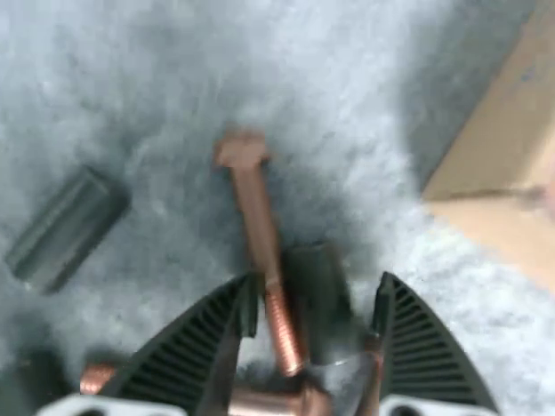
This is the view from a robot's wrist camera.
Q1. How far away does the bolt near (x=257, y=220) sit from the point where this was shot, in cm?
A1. 12.7 cm

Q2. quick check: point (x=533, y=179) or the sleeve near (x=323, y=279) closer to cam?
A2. point (x=533, y=179)

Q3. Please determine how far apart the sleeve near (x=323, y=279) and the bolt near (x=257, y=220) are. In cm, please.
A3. 2.8 cm

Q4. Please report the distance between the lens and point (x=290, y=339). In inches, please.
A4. 5.0 in

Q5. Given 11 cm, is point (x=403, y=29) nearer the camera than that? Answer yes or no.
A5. no

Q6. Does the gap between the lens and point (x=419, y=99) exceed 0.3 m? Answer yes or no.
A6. no

